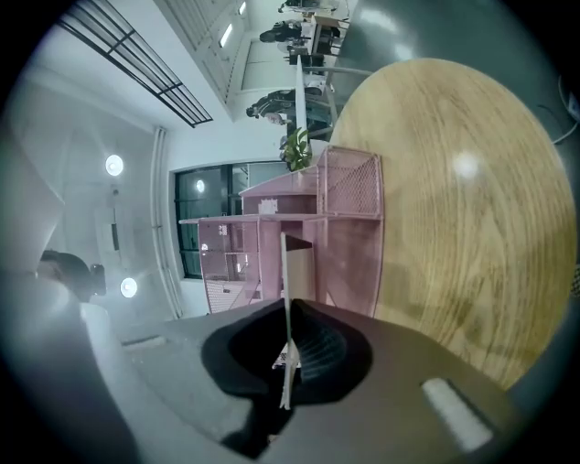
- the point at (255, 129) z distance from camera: 316 cm
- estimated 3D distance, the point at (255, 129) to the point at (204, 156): 159 cm
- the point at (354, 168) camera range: 17 cm
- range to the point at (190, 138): 311 cm
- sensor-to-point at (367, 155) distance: 16 cm
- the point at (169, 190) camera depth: 336 cm
